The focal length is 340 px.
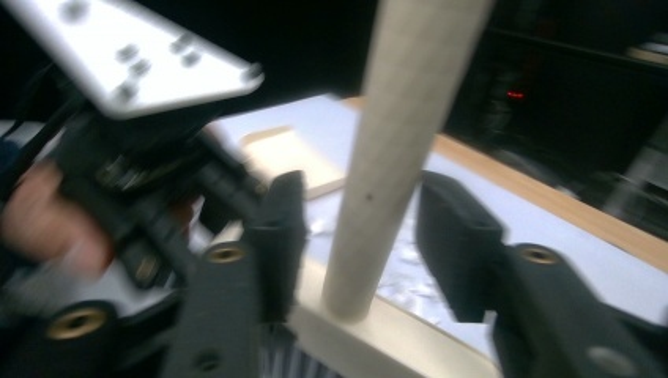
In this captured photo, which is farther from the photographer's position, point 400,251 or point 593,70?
point 593,70

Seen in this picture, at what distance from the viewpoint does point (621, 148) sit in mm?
1397

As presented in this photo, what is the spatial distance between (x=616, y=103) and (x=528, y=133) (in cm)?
35.1

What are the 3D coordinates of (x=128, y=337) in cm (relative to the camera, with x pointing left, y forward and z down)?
(3.6, 6.0, 2.6)

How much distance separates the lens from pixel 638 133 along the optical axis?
1342mm

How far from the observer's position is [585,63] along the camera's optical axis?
1403 millimetres

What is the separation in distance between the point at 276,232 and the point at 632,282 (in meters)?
0.415

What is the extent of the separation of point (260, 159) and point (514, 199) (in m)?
0.327

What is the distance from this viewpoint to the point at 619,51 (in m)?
1.243

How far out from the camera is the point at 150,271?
139 mm

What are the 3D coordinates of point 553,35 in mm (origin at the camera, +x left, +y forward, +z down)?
(-891, 1366, -623)

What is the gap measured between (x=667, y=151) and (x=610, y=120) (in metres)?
0.220

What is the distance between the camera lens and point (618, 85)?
1.354 meters

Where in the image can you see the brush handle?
(394, 150)

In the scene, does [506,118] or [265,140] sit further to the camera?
[506,118]

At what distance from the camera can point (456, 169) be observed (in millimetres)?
475

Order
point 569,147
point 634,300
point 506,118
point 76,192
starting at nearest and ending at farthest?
point 76,192
point 634,300
point 569,147
point 506,118

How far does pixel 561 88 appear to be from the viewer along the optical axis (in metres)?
1.495
